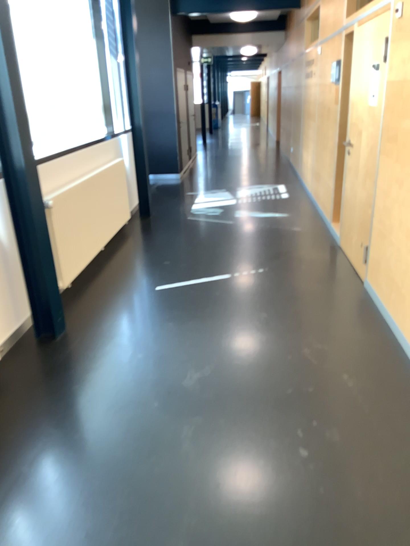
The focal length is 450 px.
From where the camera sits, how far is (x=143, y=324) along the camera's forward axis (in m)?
3.26

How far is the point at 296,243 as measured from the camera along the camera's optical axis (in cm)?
477

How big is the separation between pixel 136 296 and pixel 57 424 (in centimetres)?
155

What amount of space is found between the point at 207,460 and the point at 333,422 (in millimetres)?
666

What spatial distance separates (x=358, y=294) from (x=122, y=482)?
238cm

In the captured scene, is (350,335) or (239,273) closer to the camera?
(350,335)

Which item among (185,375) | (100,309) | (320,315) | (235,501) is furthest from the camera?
(100,309)

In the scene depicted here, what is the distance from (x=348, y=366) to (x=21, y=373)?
1963 millimetres

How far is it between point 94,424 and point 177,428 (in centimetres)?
43

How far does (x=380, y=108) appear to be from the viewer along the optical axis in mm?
3199

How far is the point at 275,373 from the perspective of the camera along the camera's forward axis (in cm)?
264

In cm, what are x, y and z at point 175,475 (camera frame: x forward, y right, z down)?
(195, -13, 90)

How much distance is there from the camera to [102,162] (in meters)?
4.91

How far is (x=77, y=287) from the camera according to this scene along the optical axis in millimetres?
3910

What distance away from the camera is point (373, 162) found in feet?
11.1

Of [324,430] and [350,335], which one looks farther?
[350,335]

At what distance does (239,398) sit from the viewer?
2424 millimetres

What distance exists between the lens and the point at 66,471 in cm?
199

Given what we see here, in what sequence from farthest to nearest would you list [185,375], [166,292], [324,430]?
[166,292], [185,375], [324,430]

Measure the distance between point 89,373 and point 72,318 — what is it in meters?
0.79

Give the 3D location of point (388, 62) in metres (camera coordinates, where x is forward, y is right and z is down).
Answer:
(3.03, 1.24, -1.39)

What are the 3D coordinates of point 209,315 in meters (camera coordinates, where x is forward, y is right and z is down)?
(3.35, 0.04, 0.36)

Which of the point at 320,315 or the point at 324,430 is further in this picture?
the point at 320,315
